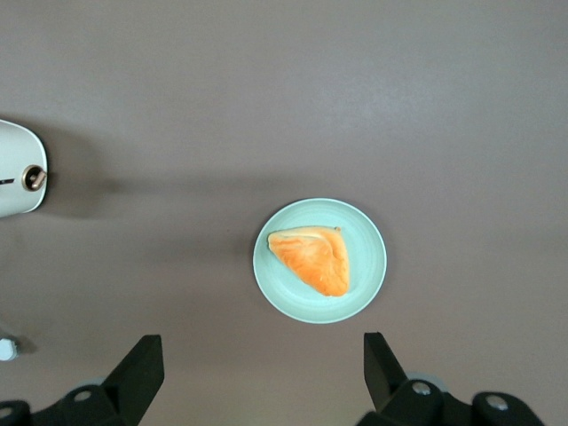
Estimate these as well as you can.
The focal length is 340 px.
<question>Camera distance of pixel (291,67)?</question>
<answer>47.8 cm.</answer>
<question>Camera distance of pixel (22,367)?</question>
<answer>61.2 cm.</answer>
<question>Camera distance of pixel (459,202)?</question>
<answer>50.4 cm.</answer>
